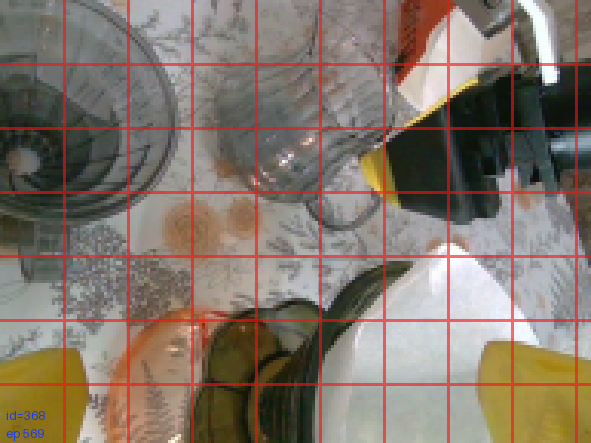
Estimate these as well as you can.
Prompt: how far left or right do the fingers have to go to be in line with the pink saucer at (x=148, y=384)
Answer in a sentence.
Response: The off-center distance of the pink saucer at (x=148, y=384) from the gripper centerline is 7.1 cm to the left.

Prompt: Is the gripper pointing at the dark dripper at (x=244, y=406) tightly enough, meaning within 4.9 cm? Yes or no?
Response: no

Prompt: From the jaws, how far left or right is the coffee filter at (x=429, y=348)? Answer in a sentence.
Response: Taken left-right from the claw, the coffee filter at (x=429, y=348) is located 5.7 cm to the right.

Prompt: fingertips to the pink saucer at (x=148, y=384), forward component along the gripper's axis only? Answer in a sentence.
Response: Ignoring sideways offset, the pink saucer at (x=148, y=384) is ahead of the fingertips along the tool axis by 12.1 cm.

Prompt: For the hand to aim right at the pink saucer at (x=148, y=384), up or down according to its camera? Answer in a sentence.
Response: To line up on the pink saucer at (x=148, y=384), the camera view shows the gripper should go down.

